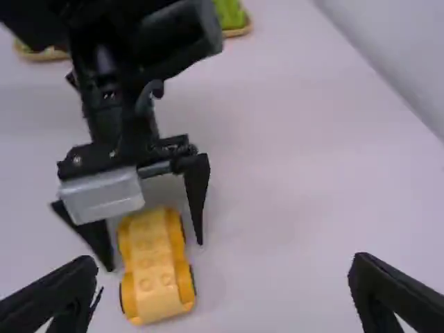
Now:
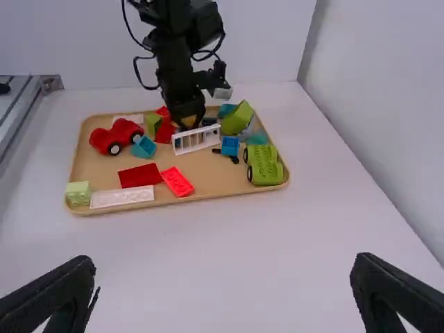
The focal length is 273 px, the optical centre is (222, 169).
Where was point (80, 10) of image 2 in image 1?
out of view
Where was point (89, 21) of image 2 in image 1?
out of view
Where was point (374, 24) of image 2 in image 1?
out of view
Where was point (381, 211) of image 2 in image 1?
[341, 51]
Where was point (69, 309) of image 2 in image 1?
on the gripper
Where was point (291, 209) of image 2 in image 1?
[252, 51]
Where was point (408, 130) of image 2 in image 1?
out of view
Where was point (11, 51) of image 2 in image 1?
out of view
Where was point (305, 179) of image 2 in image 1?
[267, 28]
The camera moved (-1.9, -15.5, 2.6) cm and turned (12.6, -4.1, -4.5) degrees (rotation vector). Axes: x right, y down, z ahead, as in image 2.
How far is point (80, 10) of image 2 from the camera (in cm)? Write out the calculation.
Match in image 1: out of view, so can't triangulate
Depth by eye ~ 57.3 cm
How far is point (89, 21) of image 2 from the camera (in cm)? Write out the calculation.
Match in image 1: out of view, so can't triangulate
Depth by eye ~ 59.0 cm
